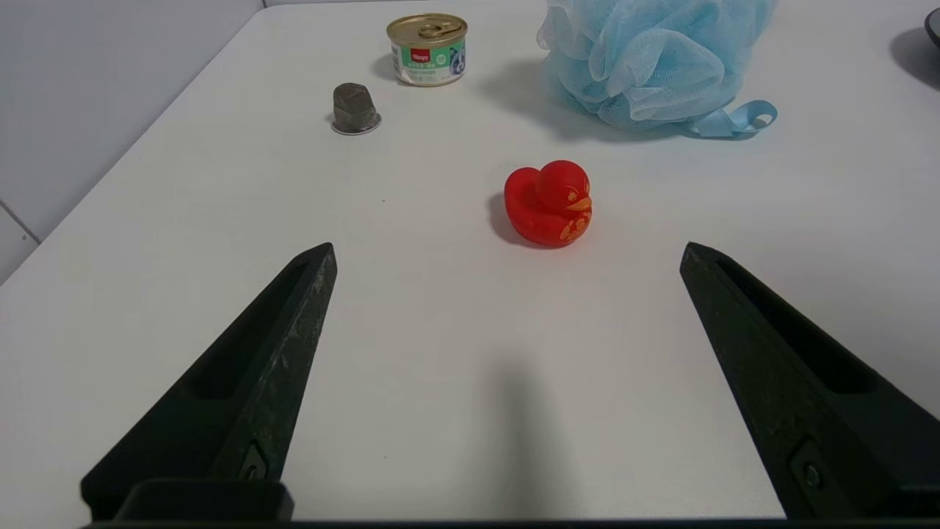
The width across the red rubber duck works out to 4 centimeters.
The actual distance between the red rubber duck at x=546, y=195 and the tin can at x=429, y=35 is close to 22 centimeters.
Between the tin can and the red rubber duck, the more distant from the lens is the tin can.
